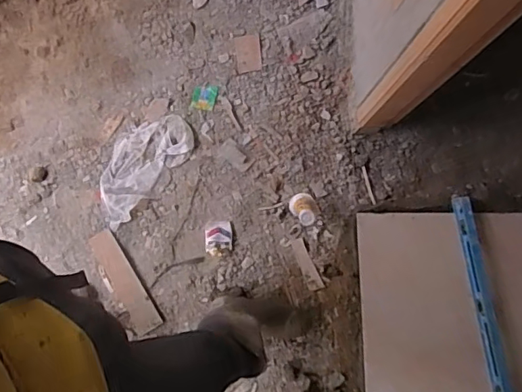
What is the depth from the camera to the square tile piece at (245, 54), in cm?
161.9
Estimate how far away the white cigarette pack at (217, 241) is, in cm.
151.5
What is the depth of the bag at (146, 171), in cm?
154.2
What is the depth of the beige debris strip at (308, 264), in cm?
151.5
